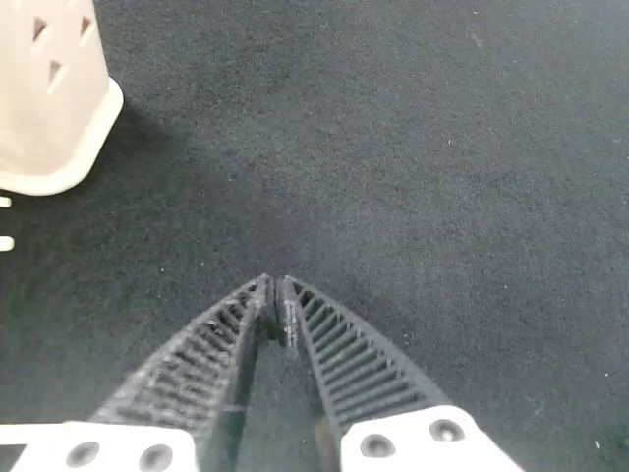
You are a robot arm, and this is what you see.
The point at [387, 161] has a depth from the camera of 22 cm.
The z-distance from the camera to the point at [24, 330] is 16 cm.
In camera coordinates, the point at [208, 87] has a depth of 22 cm.
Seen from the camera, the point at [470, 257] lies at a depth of 20 cm.
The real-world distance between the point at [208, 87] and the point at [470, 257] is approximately 15 cm.
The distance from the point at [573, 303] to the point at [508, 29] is 18 cm.
